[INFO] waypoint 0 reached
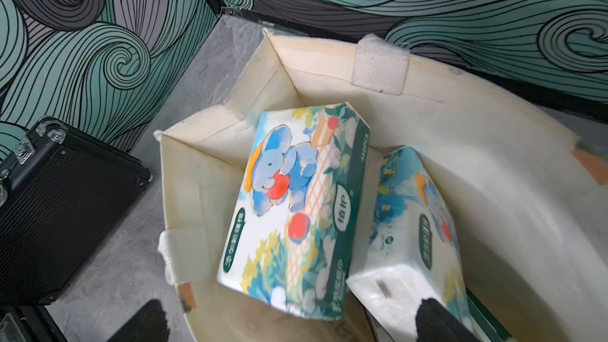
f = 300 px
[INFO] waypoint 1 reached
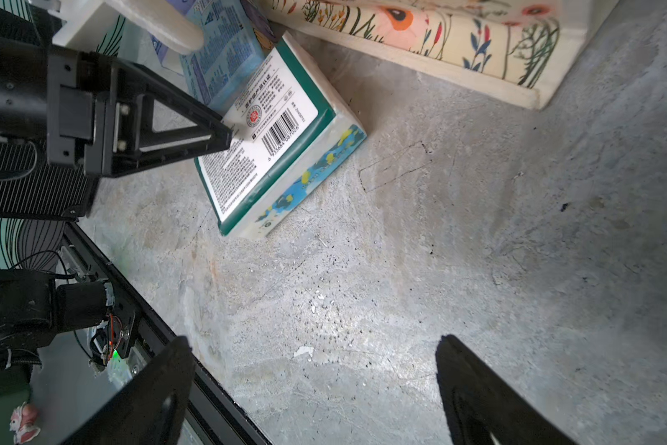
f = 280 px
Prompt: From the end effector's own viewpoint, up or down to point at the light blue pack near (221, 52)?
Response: up

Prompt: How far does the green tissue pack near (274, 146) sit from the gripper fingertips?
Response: 0.148 m

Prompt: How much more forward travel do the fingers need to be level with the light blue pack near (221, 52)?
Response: 0.241 m

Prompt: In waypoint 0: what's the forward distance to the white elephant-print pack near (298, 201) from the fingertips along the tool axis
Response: 0.104 m

